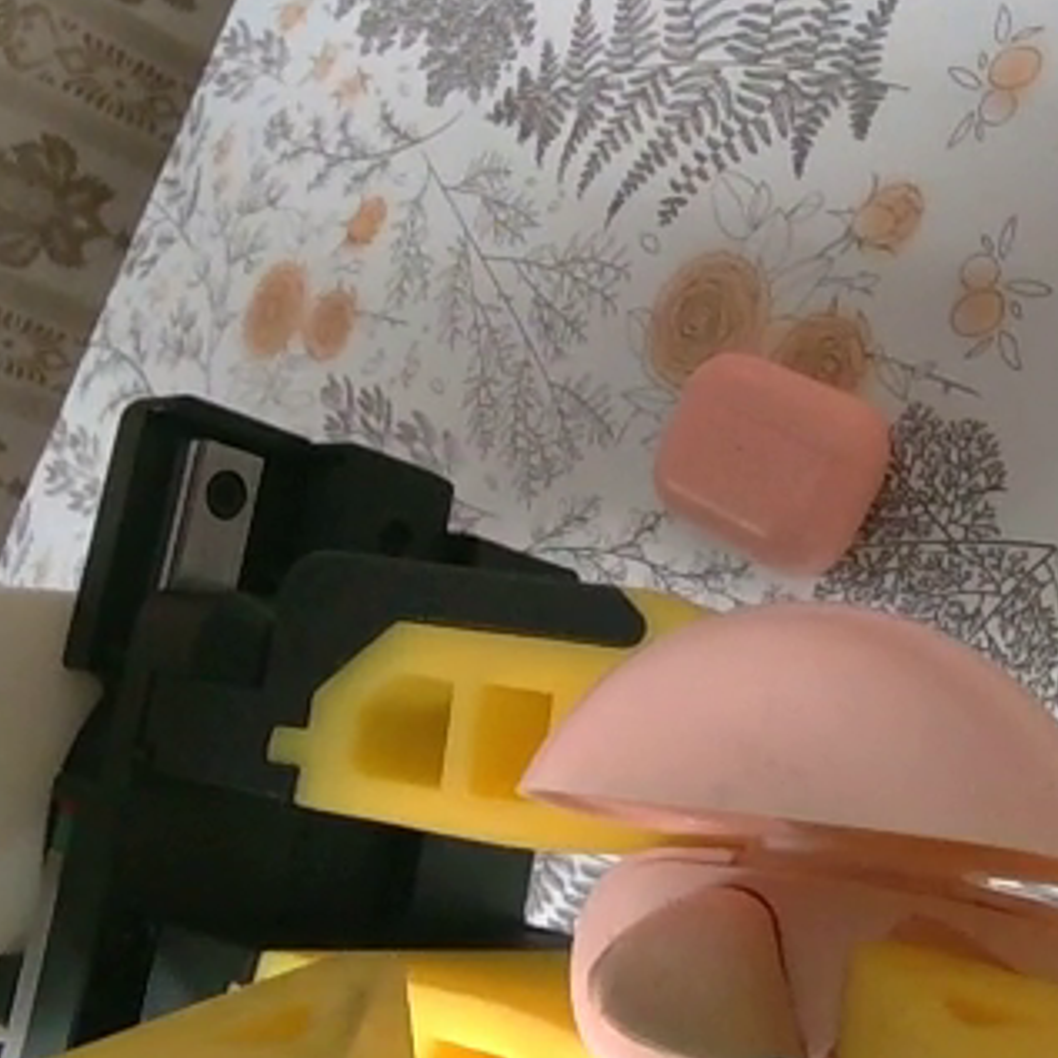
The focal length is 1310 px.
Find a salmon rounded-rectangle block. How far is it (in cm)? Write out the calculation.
Pixel: (769, 455)
Endpoints: (730, 542), (812, 377)
Size in the image = √((812 − 730)² + (542 − 377)²) = 184 px
Real size ≈ 4.3 cm
Distance from the camera = focal length × real size ÷ size in the image = 1310 × 4.3 ÷ 184 = 30.6 cm
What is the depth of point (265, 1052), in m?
0.075
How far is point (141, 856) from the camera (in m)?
0.139
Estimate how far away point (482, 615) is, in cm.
12.7
